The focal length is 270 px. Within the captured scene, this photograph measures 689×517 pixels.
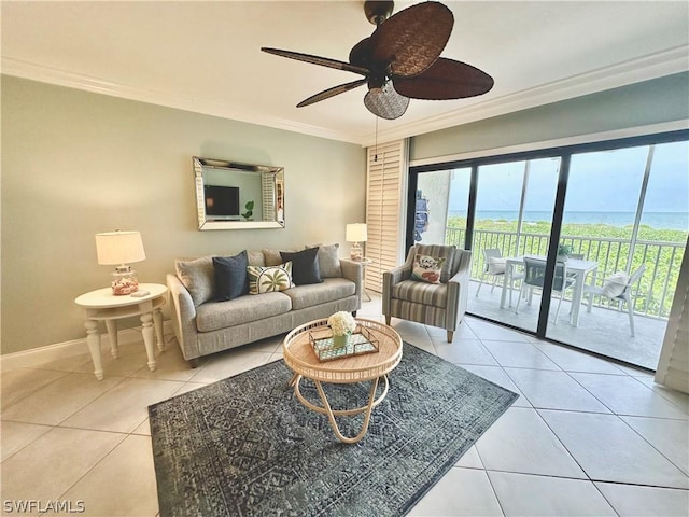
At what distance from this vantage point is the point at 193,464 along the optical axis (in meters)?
1.42

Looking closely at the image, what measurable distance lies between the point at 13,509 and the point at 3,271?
1.90 metres

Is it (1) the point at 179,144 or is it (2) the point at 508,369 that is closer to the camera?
(2) the point at 508,369

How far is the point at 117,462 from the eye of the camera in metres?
1.44

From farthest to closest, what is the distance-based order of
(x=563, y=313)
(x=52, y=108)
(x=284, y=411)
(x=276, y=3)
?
(x=563, y=313) > (x=52, y=108) > (x=284, y=411) > (x=276, y=3)

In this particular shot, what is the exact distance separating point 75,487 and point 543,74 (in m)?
4.05

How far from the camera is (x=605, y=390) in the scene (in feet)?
6.75

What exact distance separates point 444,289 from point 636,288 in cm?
221

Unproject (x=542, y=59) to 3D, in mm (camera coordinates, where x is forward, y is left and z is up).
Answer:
(2000, -1468, 1476)

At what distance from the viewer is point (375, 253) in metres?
4.49

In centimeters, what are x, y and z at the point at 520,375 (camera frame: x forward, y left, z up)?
(223, -146, -97)

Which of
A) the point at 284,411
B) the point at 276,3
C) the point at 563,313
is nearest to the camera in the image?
the point at 276,3

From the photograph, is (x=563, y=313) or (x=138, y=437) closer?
(x=138, y=437)

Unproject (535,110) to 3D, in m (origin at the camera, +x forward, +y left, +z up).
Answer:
(2.72, -1.93, 1.50)

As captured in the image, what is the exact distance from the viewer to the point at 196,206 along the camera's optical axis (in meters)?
2.93

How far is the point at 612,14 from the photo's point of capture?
153 cm

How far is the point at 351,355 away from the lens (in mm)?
1686

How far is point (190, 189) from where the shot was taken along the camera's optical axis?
2893 mm

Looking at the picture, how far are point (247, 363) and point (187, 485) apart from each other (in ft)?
3.65

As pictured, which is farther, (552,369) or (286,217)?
(286,217)

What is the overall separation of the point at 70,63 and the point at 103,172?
0.83m

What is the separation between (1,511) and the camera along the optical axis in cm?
120

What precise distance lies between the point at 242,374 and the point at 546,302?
308cm
